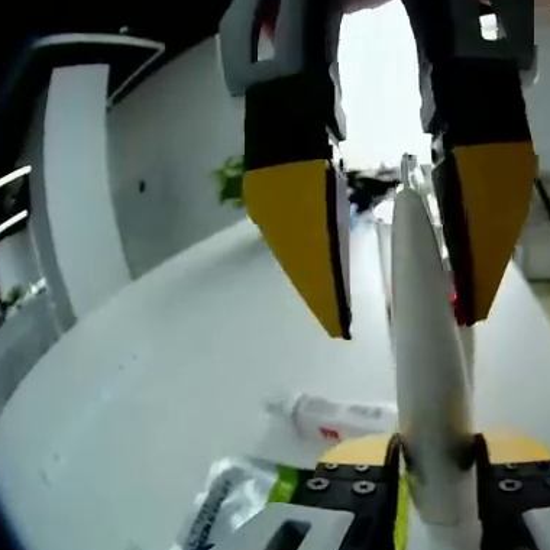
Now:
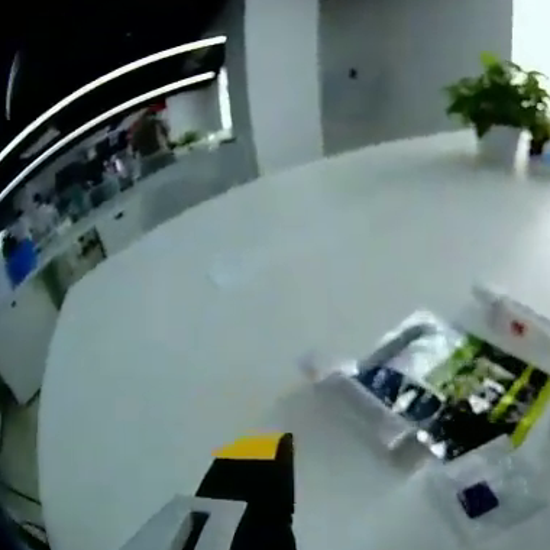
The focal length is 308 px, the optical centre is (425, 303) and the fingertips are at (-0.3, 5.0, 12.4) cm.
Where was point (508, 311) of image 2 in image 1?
[310, 417]
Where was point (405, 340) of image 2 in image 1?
[215, 503]
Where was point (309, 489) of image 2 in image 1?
out of view
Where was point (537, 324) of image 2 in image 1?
[348, 419]
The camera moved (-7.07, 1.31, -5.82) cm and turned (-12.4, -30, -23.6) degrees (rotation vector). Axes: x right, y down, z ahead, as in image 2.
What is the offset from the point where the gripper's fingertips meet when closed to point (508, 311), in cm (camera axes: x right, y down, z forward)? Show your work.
Same point in image 1: (310, 417)
Lens distortion: too large to triangulate
Depth ≈ 29.3 cm
Right of the camera ≈ 8.1 cm
Down from the camera ≈ 0.8 cm
Offset = (right, down, depth) - fingertips = (8.1, 0.8, 29.3) - (-0.3, 5.0, 12.4) = (8.4, -4.2, 16.9) cm
If I closed now, would that point be between the fingertips? no
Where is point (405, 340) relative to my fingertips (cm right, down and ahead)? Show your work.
Same point in image 1: (215, 503)
Lens distortion: too large to triangulate
Depth ≈ 29.5 cm
Right of the camera = (x - centre x) · depth / focal length = (405 - 425) · 29.5 / 308 = -1.9 cm
Down from the camera = (y - centre y) · depth / focal length = (340 - 303) · 29.5 / 308 = 3.5 cm
Offset = (right, down, depth) - fingertips = (-1.9, 3.5, 29.5) - (-0.3, 5.0, 12.4) = (-1.6, -1.5, 17.1) cm
If I closed now, would that point be between the fingertips? no
